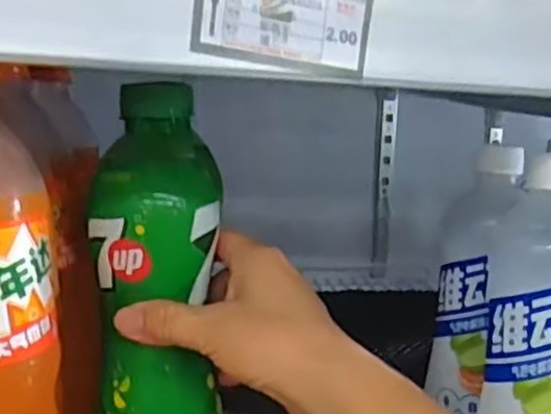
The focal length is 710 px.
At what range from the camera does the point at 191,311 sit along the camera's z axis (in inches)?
14.24

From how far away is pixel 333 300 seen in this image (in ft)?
2.669

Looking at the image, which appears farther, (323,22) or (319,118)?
(319,118)

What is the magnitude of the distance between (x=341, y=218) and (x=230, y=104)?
0.594 feet

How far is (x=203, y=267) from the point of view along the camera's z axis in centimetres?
39.2

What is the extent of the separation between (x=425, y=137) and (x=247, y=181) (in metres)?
0.216

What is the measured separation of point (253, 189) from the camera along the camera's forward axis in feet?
2.743

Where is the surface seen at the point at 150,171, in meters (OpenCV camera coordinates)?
(-0.062, -0.017, 0.377)

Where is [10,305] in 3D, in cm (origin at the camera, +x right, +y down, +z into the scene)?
(-9.9, 3.8, 28.8)

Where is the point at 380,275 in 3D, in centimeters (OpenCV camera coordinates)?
(12.8, 8.4, 85.8)

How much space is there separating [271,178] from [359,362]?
0.533m

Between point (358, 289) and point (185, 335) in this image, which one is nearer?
point (185, 335)

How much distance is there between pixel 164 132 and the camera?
1.279 ft

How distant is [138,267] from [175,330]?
1.47 inches

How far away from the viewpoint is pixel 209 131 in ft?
2.648

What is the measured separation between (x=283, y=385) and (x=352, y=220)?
53.4 cm

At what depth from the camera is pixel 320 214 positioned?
84.8 centimetres

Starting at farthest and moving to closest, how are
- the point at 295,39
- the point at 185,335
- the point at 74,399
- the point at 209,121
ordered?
the point at 209,121 > the point at 74,399 > the point at 185,335 > the point at 295,39

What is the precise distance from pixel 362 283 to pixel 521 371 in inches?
19.14

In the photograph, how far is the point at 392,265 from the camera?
86.1 cm

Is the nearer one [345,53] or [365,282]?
[345,53]

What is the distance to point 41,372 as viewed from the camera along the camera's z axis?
31.5 cm

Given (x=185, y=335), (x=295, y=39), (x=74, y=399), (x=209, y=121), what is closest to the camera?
(x=295, y=39)
